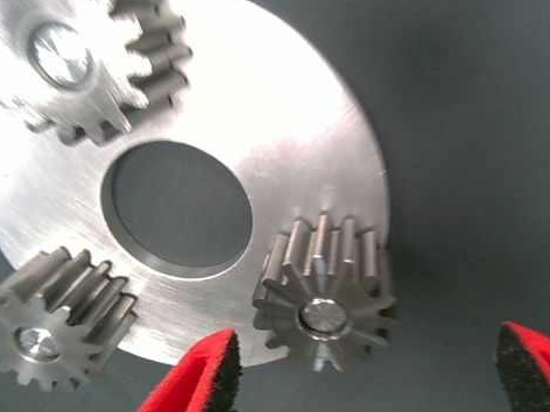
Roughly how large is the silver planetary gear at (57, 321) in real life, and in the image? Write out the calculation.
Actual size: about 4.1 cm
Endpoints: (13, 274), (101, 367)
Size in the image = sqrt((101 - 13)^2 + (367 - 274)^2) = 128 px
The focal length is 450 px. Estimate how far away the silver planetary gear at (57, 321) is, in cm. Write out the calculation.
Depth = focal length * actual size / size in the image = 450 * 4.1 / 128 = 14.4 cm
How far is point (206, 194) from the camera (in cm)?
15.1
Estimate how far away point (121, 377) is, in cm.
19.4
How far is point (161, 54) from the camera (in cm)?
11.5
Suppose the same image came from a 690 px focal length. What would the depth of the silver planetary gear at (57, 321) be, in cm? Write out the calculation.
Depth = focal length * actual size / size in the image = 690 * 4.1 / 128 = 22.1 cm
